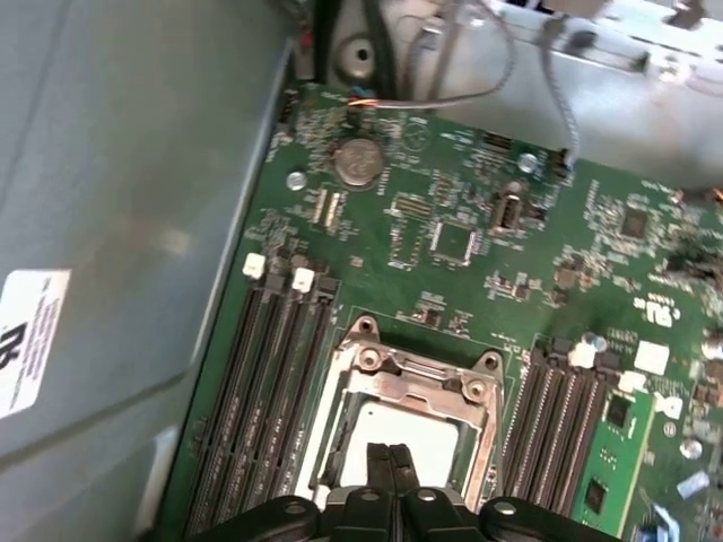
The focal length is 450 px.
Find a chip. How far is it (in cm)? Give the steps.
Pixel: (636, 219)
Edge pixels: (631, 237), (638, 210)
Apparent size = sqrt((638 - 631)^2 + (237 - 210)^2) = 28 px
True size ≈ 1.2 cm
Depth = focal length * true size / apparent size = 450 * 1.2 / 28 = 19.3 cm
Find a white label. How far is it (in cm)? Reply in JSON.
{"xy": [34, 294], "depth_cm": 8.5}
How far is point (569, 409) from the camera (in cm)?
18.6
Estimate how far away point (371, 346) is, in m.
0.19
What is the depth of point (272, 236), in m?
0.19
